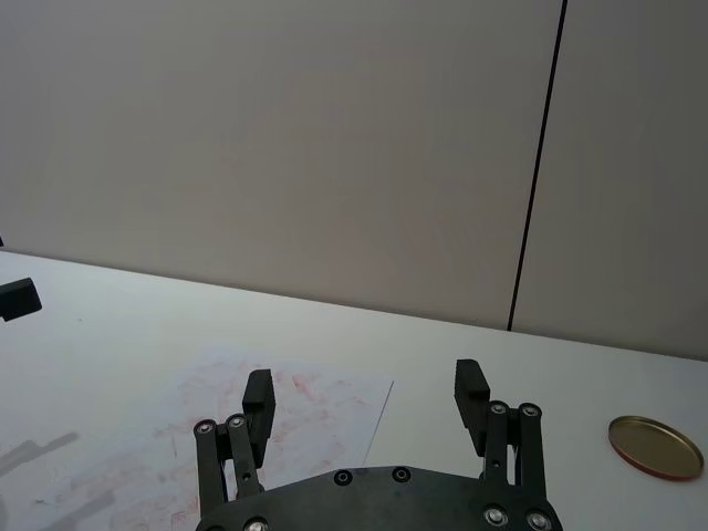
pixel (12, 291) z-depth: 23.4 cm.
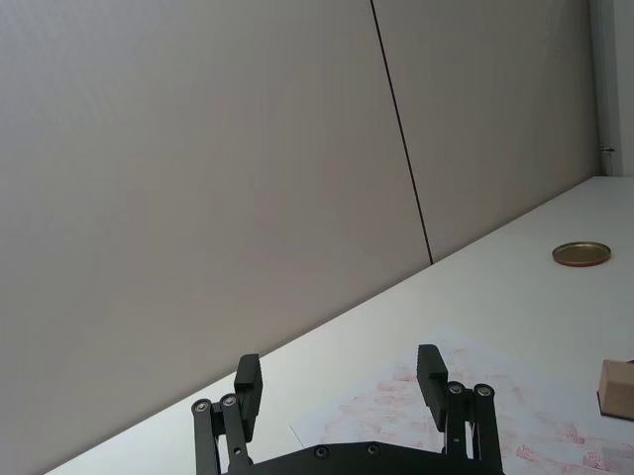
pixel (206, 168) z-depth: 44.6 cm.
